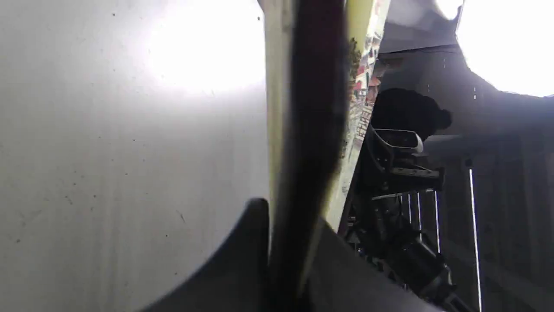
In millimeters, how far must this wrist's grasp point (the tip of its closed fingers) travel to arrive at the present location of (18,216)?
125

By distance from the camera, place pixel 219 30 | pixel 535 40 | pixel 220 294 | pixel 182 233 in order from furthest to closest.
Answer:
pixel 535 40 → pixel 219 30 → pixel 182 233 → pixel 220 294

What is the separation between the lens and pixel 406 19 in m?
2.669

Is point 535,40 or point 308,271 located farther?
point 535,40

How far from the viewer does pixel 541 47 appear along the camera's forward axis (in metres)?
2.152

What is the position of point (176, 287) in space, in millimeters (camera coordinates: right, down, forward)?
(-78, 125, 318)

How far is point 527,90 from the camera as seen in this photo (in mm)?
2307

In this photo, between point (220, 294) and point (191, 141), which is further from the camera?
point (191, 141)

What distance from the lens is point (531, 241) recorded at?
430.1cm

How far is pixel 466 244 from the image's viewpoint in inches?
208.08

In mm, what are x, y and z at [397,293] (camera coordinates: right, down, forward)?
(21, 27, 67)

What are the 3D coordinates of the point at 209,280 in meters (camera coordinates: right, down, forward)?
(-0.012, 0.027, 0.072)

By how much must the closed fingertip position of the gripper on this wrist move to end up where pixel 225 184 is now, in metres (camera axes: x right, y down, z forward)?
(-0.053, 0.026, 0.303)

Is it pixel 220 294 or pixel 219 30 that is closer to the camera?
pixel 220 294

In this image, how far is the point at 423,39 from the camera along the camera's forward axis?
2.964 m

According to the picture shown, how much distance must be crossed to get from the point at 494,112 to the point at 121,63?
5027 millimetres

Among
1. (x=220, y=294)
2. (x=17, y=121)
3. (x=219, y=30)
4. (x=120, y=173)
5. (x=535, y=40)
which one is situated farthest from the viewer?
(x=535, y=40)

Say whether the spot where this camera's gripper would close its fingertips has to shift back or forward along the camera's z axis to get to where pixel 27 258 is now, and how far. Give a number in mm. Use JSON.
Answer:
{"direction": "forward", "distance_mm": 54}

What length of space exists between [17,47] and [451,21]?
2999mm

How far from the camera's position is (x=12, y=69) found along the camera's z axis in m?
0.174

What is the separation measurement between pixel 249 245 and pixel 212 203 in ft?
1.017

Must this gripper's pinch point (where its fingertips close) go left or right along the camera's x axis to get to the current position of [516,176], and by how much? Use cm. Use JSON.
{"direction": "right", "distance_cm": 276.3}

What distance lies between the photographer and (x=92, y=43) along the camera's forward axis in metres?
0.226

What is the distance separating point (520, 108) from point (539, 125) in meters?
0.272

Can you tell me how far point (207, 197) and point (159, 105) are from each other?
0.116 metres

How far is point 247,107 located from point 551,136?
449.3 cm

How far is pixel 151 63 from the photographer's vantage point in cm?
28.6
